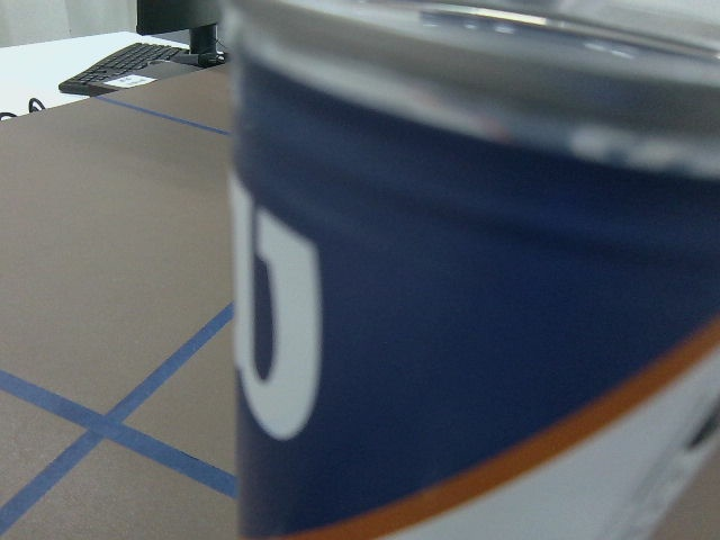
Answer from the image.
[request] Pick the farther one: point column 123, row 207 or point column 180, row 23.
[reply] Point column 180, row 23
[request] how far away is point column 180, row 340 from the camera in this shot
[reply] Approx. 12.4 in
[request] camera to point column 304, row 396 longer than camera to point column 162, row 228? Write 1 for yes and 0 for no.
[reply] 0
[request] Tell me: point column 135, row 434 or point column 21, row 159, which is nearer the camera?
[reply] Point column 135, row 434
[request] Taking depth into account, what's the distance between point column 21, row 159 and point column 162, row 228?
[reply] Approx. 7.6 in
[request] Judging from the image, how far is point column 123, row 207 from point column 180, row 23?
[reply] Approx. 27.0 in
